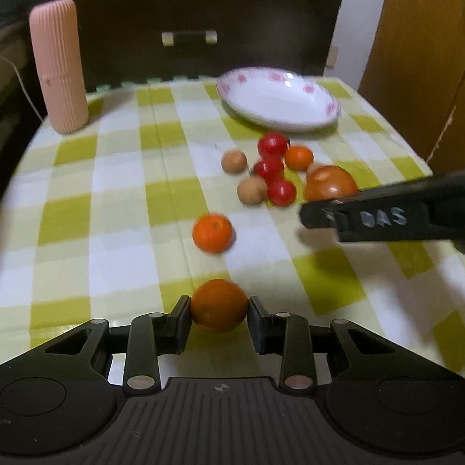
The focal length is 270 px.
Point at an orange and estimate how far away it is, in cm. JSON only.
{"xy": [219, 304], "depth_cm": 13.9}
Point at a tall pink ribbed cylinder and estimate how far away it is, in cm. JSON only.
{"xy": [64, 78], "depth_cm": 23.7}
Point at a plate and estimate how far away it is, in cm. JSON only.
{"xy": [276, 99], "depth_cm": 37.7}
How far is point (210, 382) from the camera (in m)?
0.062
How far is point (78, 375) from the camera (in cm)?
5.9
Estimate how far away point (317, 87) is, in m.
0.367
